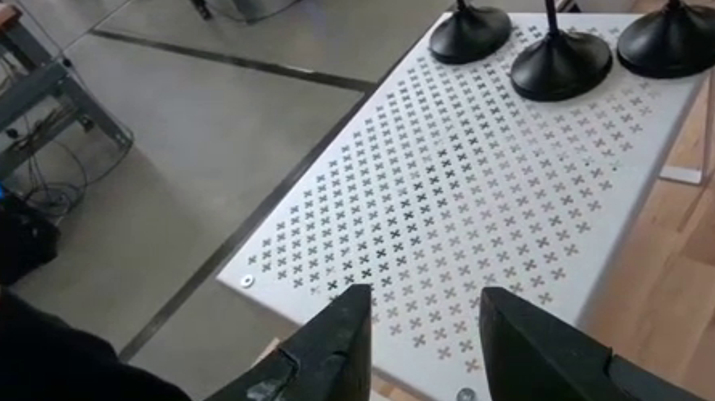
1. which is nearer, the point at (151, 114) or the point at (381, 36)
The closer one is the point at (381, 36).
2. How far does the camera sit from the point at (355, 239)? [feet]
The camera is 1.1 ft from the point at (355, 239).
3. camera to the point at (294, 162) distance pls
[feet]
About 7.3 ft.
4. How far does the camera sit from the point at (661, 380)? [feet]
Close to 0.2 ft.
